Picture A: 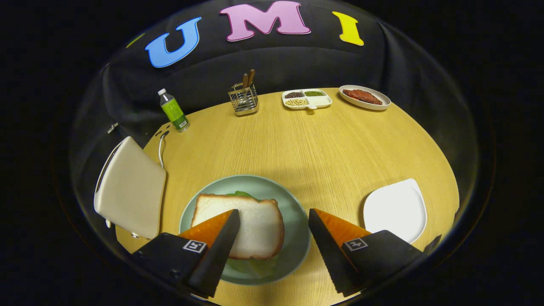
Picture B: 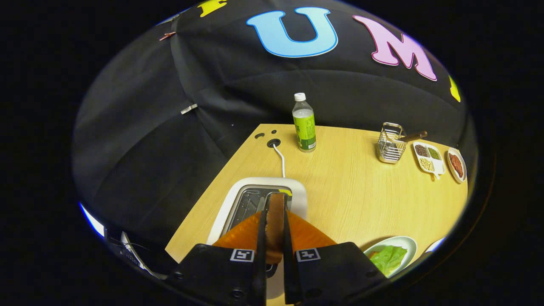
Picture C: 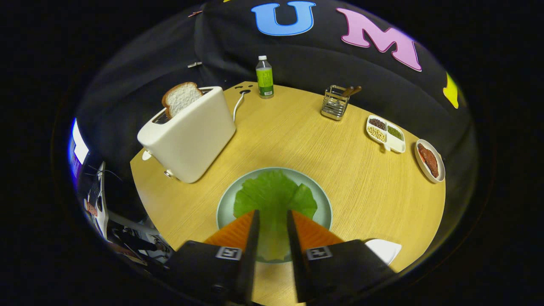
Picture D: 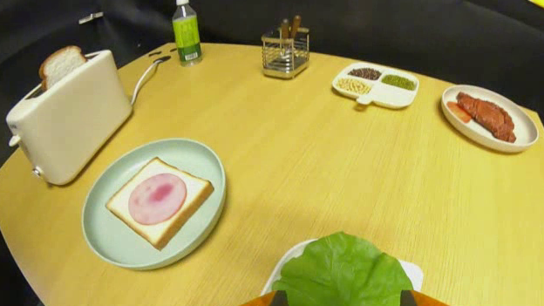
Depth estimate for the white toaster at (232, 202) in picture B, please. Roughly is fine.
173mm

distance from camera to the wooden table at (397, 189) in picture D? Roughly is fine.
331mm

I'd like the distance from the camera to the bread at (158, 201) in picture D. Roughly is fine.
329mm

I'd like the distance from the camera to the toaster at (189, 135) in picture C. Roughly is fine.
222mm

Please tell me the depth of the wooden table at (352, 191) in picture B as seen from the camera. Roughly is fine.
298mm

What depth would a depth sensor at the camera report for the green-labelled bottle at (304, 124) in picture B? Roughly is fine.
384mm

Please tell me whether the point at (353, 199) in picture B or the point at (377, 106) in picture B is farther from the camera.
The point at (377, 106) in picture B

